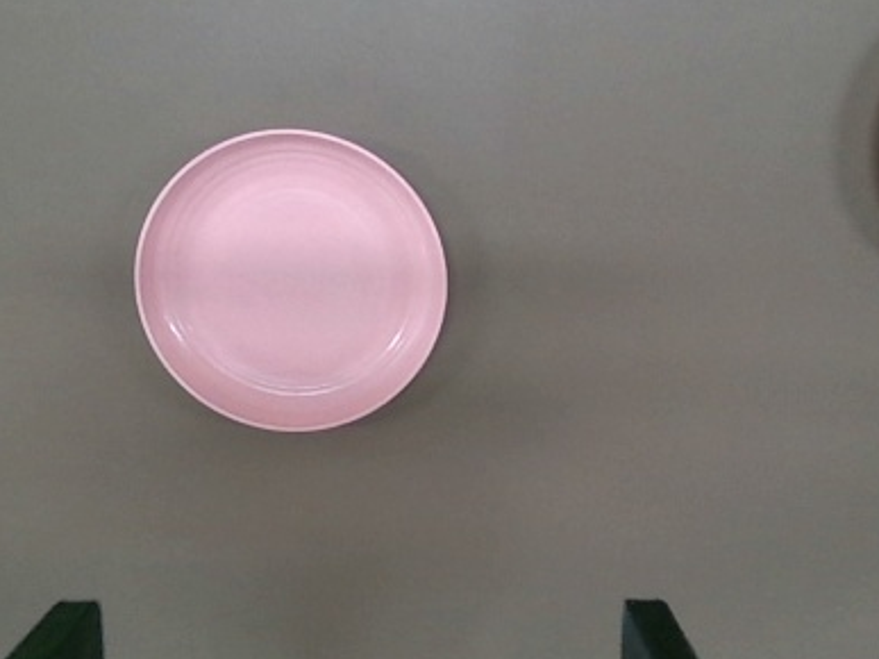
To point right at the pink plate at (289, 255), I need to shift 3.0 inches left and 1.8 inches up.
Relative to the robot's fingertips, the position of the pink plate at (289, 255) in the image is higher.
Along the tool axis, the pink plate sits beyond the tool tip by 16.5 inches.
